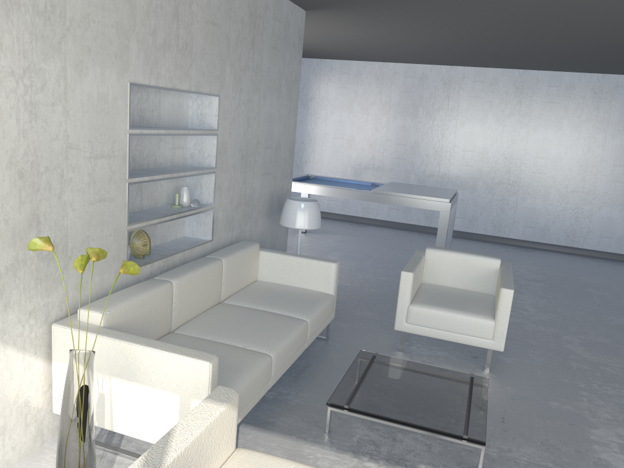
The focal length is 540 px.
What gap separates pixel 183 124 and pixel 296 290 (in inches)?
54.1

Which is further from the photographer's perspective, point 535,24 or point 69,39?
point 535,24

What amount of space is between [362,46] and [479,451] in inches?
203

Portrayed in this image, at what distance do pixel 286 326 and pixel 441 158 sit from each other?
5.61 meters

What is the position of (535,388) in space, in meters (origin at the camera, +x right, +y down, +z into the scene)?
(1.44, 1.00, 3.49)

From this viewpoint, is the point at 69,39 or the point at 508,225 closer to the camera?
the point at 69,39

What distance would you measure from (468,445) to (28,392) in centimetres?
213

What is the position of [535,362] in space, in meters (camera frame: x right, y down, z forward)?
(1.61, 0.93, 3.90)

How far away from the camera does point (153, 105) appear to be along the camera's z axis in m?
3.25

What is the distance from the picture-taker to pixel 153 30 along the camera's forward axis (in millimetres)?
2809

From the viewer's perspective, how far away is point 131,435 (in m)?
2.35

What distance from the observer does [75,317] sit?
248 cm

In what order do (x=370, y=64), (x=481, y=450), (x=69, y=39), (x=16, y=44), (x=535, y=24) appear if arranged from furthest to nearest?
(x=370, y=64) → (x=535, y=24) → (x=481, y=450) → (x=69, y=39) → (x=16, y=44)

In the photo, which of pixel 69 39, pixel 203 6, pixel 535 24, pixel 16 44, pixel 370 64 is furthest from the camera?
pixel 370 64

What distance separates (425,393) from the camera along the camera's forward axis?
2.90 metres

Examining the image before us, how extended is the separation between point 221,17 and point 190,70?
1.63 ft

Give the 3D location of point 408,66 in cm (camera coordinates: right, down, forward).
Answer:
(143, -248, 803)

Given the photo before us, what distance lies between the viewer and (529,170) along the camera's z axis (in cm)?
773

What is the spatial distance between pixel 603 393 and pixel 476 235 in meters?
4.77

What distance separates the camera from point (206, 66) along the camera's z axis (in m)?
3.35

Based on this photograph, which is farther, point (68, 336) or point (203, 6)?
point (203, 6)

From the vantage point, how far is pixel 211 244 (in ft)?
12.3

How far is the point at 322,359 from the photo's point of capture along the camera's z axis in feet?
11.9
